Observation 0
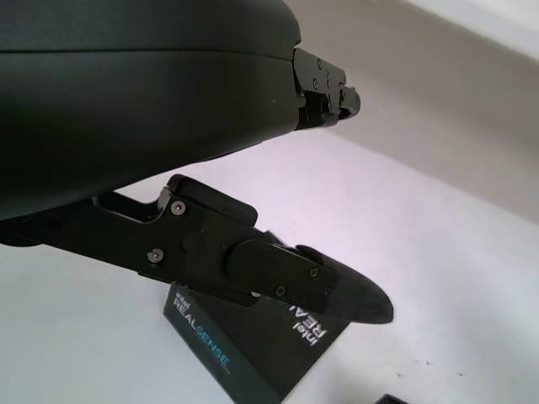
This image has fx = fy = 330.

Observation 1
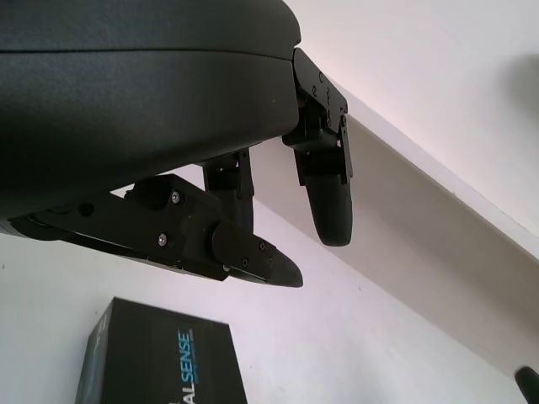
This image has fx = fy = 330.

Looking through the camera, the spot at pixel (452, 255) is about 50.7 centimeters away.
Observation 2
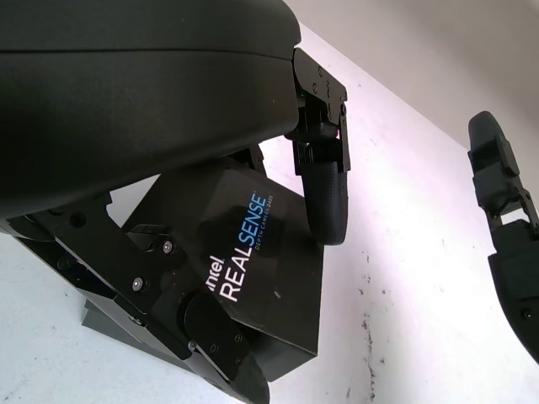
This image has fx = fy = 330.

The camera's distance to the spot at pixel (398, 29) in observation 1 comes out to 45.5 centimeters.
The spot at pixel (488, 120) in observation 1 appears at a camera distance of 46.6 centimeters.
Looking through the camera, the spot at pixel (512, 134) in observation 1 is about 46.9 centimeters away.
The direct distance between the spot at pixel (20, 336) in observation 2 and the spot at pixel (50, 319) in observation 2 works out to 1.3 centimeters.
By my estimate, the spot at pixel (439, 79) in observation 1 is 46.0 centimeters from the camera.
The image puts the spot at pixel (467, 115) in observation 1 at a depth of 46.3 centimeters.
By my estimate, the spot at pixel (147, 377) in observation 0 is 19.1 centimeters from the camera.
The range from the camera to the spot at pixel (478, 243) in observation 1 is 50.1 centimeters.
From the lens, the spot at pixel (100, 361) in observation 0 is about 18.8 centimeters away.
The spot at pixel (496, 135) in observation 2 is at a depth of 18.1 centimeters.
